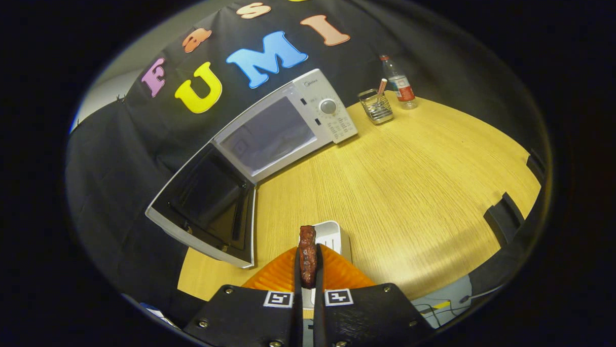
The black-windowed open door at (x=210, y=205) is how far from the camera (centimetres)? ~27.9 cm.
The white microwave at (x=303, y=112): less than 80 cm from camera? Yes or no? Yes.
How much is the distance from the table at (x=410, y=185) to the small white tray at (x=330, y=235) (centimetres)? ~16.4 cm.
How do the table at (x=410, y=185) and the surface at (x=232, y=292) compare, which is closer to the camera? The surface at (x=232, y=292).
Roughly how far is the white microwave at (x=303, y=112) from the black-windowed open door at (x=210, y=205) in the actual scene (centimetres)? ~34.2 cm.
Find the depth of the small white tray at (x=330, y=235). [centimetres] ~24.7 cm.
